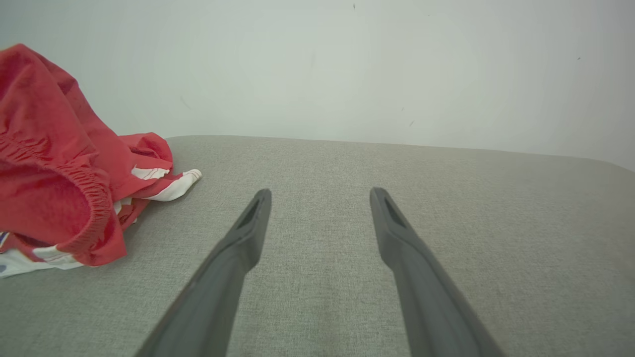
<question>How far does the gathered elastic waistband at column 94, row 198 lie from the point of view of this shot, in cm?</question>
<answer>18.1cm</answer>
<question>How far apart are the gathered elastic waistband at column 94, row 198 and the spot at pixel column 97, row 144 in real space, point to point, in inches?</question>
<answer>3.6in</answer>
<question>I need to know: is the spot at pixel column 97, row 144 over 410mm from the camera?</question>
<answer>nope</answer>
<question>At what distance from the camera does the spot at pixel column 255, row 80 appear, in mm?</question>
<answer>581mm</answer>
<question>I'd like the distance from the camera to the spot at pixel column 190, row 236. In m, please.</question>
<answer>0.244m</answer>
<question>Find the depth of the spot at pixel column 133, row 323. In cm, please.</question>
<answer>17.8cm</answer>
